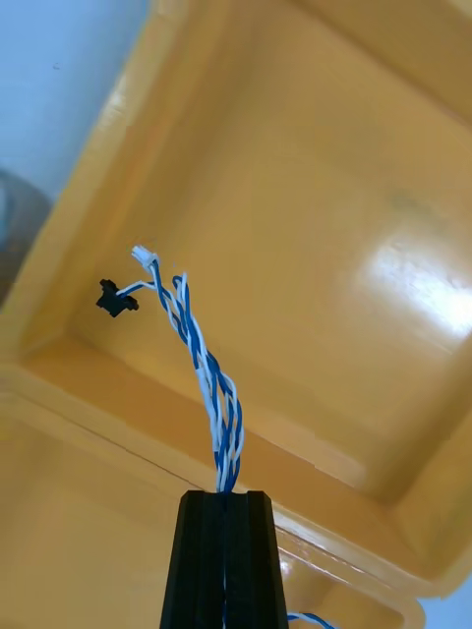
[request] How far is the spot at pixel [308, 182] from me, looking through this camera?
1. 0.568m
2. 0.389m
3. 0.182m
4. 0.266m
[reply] 4.
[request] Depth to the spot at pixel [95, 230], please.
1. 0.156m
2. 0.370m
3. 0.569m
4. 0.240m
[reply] 4.
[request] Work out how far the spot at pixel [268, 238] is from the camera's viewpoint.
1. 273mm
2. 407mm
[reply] 1.
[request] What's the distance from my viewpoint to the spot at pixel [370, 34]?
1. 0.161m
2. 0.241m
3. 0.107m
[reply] 2.
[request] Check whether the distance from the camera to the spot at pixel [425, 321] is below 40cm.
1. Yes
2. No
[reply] 1.
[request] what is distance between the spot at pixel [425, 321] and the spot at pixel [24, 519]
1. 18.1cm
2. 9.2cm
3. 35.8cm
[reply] 3.
